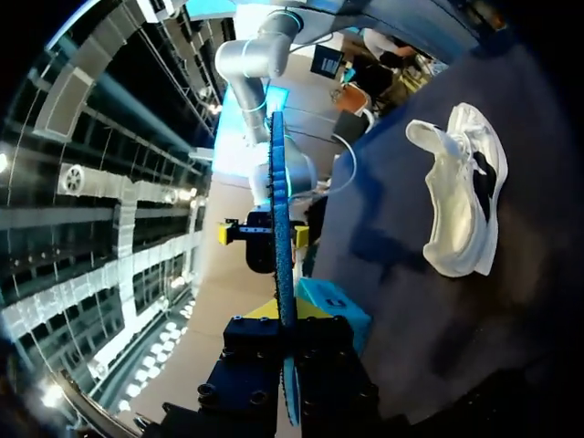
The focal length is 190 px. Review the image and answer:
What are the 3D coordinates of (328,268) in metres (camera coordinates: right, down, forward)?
(0.173, 0.204, 0.842)

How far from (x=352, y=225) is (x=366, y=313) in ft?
1.104

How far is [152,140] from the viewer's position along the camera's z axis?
4.061 meters

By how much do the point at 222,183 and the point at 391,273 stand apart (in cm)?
229.7

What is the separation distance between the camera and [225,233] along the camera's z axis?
0.772 feet

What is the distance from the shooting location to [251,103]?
17.53 inches

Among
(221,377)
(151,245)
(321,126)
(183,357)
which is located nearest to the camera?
(221,377)

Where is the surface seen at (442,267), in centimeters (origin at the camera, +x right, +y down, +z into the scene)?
(19.1, 5.6, 18.3)

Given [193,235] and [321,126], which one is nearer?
[321,126]

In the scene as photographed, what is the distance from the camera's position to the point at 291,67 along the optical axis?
2095 millimetres

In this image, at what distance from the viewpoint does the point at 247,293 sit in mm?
2702

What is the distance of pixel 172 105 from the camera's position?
3.992m

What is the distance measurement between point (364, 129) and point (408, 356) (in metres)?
1.605

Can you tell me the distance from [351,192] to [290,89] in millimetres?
2037

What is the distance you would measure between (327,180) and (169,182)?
5.370 meters

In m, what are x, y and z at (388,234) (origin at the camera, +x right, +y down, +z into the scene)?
(0.258, 0.028, 0.464)

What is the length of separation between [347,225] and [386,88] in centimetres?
234.8

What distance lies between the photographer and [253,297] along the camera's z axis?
2682 mm

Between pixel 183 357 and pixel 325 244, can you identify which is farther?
pixel 183 357

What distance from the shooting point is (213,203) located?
7.731ft

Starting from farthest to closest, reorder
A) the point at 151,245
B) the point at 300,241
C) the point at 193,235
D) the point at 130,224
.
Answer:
the point at 193,235 → the point at 151,245 → the point at 130,224 → the point at 300,241

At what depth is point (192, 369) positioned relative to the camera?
4.575 ft

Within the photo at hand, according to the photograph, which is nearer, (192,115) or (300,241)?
(300,241)
